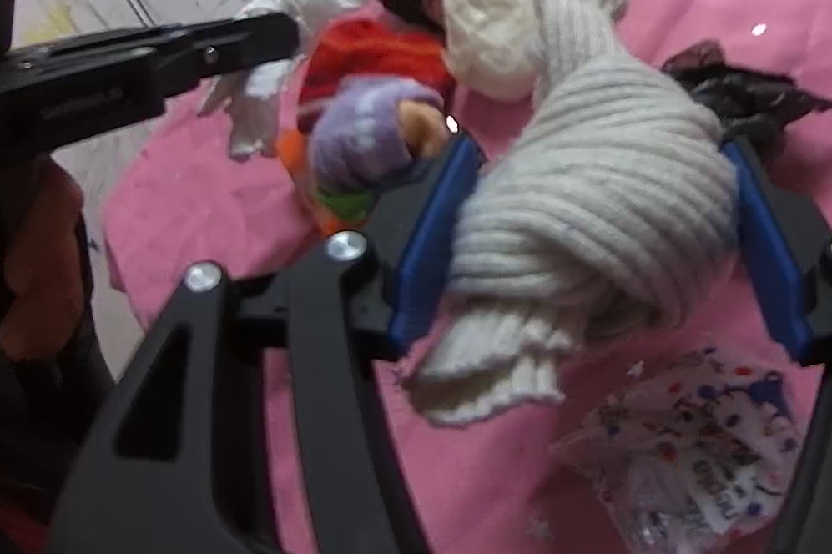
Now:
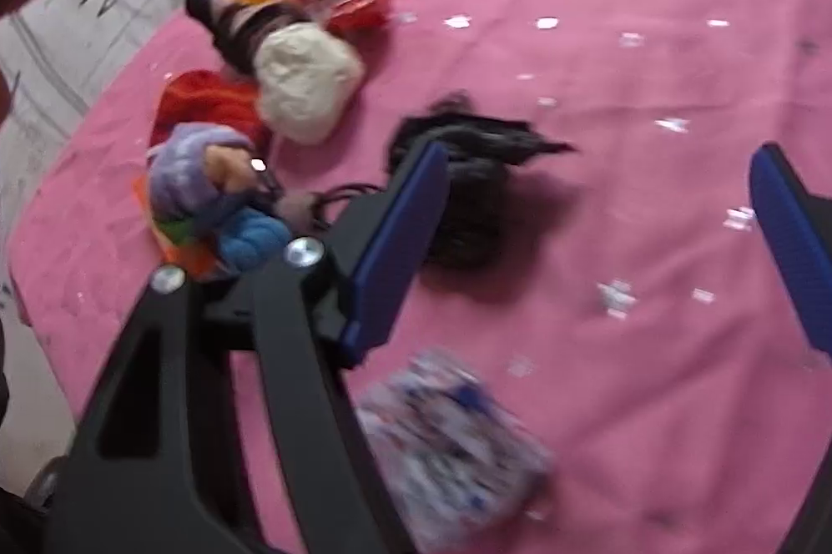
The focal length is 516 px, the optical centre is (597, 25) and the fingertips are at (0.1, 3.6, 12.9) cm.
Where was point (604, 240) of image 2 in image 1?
out of view
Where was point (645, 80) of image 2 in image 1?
out of view
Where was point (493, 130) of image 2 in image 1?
[757, 84]
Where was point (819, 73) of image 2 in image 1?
out of view
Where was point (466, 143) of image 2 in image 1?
[740, 97]
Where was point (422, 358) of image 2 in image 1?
[715, 348]
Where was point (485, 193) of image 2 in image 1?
[770, 153]
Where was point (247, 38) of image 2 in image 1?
out of view
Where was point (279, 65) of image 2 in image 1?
[474, 10]
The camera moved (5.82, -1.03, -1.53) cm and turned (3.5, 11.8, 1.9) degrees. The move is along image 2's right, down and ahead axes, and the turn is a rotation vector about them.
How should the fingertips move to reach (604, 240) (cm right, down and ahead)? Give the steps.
Match in image 1: out of view, so can't triangulate
Estimated depth ≈ 17.3 cm
Right of the camera ≈ 0.2 cm
Down from the camera ≈ 7.7 cm
Offset = (right, down, depth) - fingertips = (0.2, 7.7, 17.3) - (0.1, 3.6, 12.9) = (0.1, 4.1, 4.4) cm
Would closing now pinch that exact spot? no
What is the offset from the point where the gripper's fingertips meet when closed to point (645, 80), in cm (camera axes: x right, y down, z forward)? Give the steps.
Match in image 1: out of view, so can't triangulate
Estimated depth ≈ 22.7 cm
Right of the camera = (x - centre x) * depth / focal length = (645 - 597) * 22.7 / 516 = 2.1 cm
Down from the camera = (y - centre y) * depth / focal length = (80 - 25) * 22.7 / 516 = 2.4 cm
Offset = (right, down, depth) - fingertips = (2.1, 2.4, 22.7) - (0.1, 3.6, 12.9) = (2.0, -1.2, 9.8) cm
Would closing now pinch that exact spot? no
